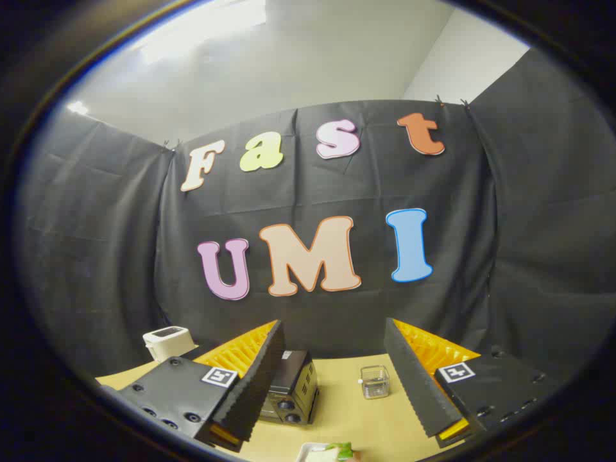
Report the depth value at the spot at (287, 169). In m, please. 0.869 metres
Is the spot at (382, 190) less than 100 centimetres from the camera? Yes
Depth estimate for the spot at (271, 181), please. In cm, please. 87.8 centimetres
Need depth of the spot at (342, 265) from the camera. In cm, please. 75.0 centimetres
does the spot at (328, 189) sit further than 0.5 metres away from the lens Yes
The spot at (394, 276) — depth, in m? 0.707 metres
